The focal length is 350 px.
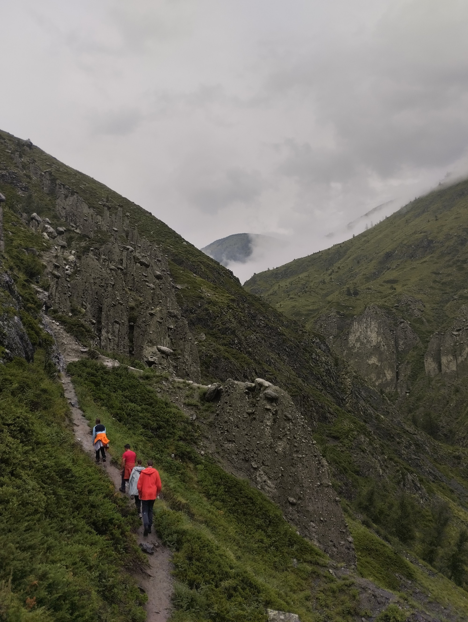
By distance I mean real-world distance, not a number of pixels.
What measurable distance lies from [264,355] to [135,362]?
39671 mm

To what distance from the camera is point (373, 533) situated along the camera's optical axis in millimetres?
29234

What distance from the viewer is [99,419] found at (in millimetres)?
15164

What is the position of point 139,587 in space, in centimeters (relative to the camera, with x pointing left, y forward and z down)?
(237, 863, 691)

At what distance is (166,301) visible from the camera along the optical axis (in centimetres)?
4934

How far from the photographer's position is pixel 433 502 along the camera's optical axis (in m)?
60.7

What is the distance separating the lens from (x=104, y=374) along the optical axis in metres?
23.4

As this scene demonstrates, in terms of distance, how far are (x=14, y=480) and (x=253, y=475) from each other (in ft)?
49.3

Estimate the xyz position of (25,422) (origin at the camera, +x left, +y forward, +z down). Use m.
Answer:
(7.00, 11.61, 3.74)

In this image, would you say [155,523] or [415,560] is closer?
[155,523]

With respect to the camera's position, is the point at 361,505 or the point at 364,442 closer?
the point at 361,505

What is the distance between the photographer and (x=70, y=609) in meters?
6.71

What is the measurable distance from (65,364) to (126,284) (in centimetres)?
2898

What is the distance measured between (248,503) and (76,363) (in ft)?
46.2

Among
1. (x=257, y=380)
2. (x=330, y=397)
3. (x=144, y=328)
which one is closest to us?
(x=257, y=380)

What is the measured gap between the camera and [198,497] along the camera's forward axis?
16453 millimetres

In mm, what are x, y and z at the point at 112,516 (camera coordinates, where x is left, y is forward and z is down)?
(3549, 10094, 6009)

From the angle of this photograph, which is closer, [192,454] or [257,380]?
[192,454]

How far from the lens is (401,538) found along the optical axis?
38.4 m

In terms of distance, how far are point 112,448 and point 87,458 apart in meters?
2.55

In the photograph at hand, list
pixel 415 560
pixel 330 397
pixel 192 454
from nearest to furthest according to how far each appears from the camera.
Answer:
pixel 192 454
pixel 415 560
pixel 330 397

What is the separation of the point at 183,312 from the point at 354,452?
123 ft

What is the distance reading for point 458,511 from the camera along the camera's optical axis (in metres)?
61.8
